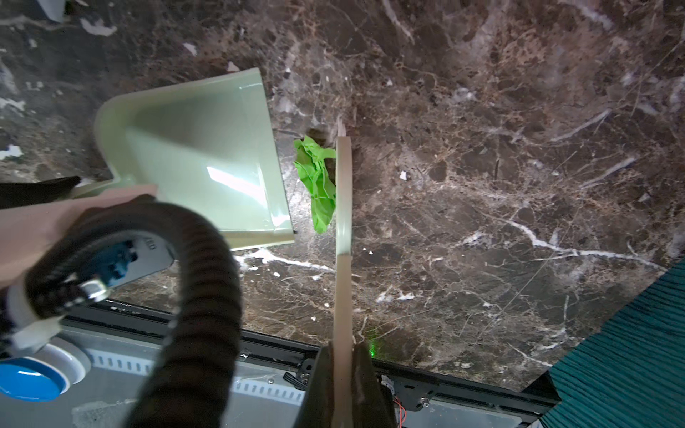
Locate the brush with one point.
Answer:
(343,186)

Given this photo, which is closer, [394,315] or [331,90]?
[331,90]

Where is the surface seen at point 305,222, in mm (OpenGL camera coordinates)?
(-32, 0, -226)

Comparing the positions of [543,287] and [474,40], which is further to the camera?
[543,287]

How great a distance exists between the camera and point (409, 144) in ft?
0.64

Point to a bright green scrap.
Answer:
[316,177]

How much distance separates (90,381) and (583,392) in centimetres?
70.9

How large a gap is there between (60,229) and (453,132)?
23.6cm

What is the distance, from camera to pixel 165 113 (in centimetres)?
18.1

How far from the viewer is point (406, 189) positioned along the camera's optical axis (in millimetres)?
212

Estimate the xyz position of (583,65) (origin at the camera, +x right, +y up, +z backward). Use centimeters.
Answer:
(17.2, 10.4, -17.0)

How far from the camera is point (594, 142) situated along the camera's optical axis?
0.639 feet

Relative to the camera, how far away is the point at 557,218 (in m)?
0.23

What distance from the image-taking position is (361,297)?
27.1 cm

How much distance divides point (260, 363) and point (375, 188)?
271 millimetres

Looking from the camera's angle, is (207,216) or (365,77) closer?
(365,77)

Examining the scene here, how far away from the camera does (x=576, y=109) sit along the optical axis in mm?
183

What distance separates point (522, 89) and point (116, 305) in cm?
43.8

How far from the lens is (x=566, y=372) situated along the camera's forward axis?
381mm
